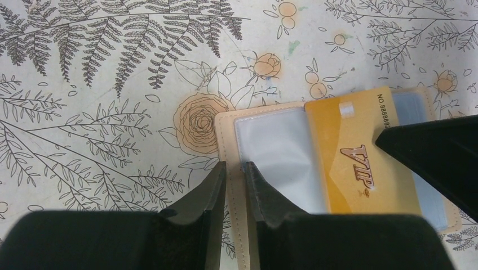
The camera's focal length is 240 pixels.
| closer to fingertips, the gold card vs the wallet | The wallet. |
